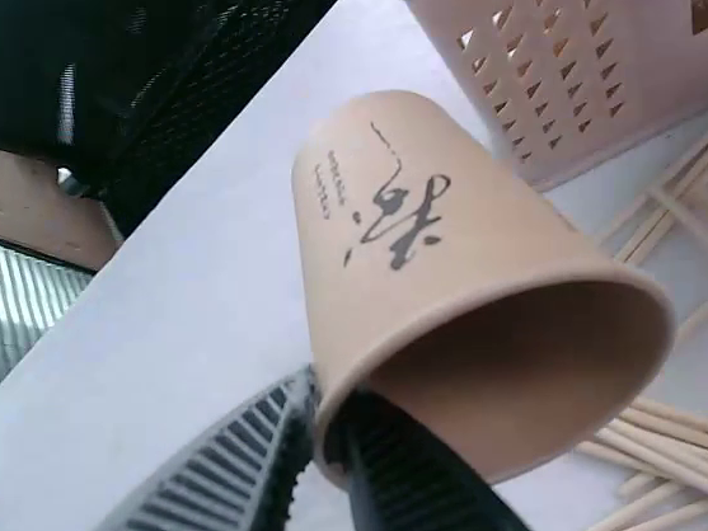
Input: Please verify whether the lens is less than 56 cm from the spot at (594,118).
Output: yep
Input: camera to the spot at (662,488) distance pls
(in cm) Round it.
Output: about 24 cm
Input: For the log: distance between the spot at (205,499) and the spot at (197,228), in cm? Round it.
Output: about 33 cm
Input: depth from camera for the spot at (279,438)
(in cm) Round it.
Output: about 11 cm
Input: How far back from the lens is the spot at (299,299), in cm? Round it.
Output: about 35 cm
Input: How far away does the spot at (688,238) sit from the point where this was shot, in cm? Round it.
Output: about 27 cm
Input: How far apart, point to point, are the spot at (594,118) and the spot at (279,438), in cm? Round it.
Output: about 23 cm
